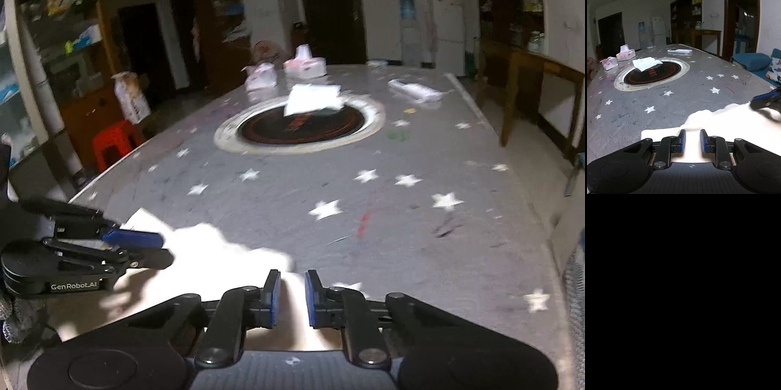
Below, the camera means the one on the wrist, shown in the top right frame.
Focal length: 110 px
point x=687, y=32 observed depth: 2.0 metres.
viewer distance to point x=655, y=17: 3.4 metres.
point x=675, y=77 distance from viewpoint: 0.4 metres.
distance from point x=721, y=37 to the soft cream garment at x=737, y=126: 2.6 metres.
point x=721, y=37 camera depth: 2.2 metres.
